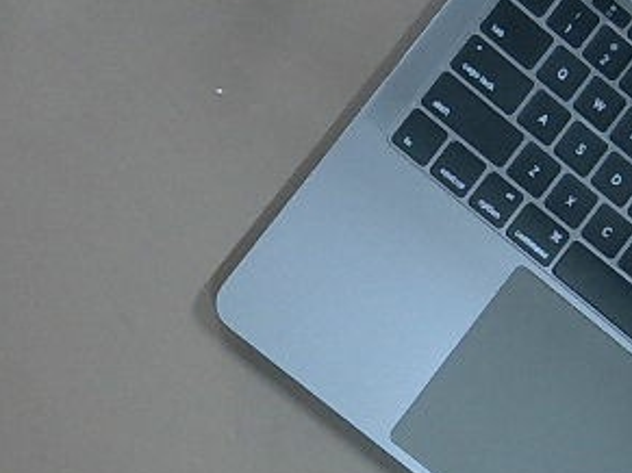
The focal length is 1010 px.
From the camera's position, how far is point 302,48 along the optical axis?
388mm

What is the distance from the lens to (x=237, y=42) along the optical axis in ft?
1.263

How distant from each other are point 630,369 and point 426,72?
0.469ft

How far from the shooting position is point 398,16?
1.294ft

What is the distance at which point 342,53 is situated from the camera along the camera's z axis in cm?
39.1

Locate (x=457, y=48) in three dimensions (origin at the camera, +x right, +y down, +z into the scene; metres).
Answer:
(0.055, -0.073, 0.395)

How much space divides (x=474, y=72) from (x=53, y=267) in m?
0.177

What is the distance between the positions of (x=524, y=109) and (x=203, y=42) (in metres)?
0.127

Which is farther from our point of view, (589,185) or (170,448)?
(589,185)

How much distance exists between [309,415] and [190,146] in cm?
11.2

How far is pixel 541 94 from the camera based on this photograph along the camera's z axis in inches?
15.66

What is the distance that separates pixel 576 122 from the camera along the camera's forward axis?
40.0cm

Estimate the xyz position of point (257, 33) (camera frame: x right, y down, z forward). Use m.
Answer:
(-0.022, -0.077, 0.386)

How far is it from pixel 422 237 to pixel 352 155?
42 millimetres

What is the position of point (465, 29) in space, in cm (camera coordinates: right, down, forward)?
(5.8, -8.1, 39.5)

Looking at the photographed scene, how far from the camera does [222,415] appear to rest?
37.9cm

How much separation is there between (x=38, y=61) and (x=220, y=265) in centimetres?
10.0

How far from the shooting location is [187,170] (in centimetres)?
38.1

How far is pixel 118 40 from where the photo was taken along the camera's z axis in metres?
0.379
